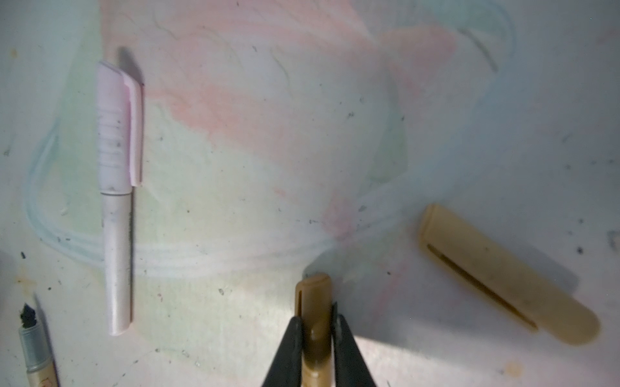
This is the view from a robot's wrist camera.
Would the surface at (436, 209) be farther from the viewpoint than the surface at (84, 64)? Answer yes or no. no
From the camera, how far is the surface at (195, 304), in cm? Looks like 12 centimeters.
Tell me the distance from the viewpoint to the surface at (397, 27). Measure in cm. 8 centimeters from the camera.
Estimate, in the real 3D scene, the distance from the surface at (84, 64) to the surface at (436, 209). Measure in cm. Estimated: 18 centimeters.
does the surface at (193, 224) exceed 8.5 centimeters in distance from the camera
Answer yes or no. yes
I want to know how far the surface at (62, 72) is from the camera. Measure in cm. 12 centimeters.
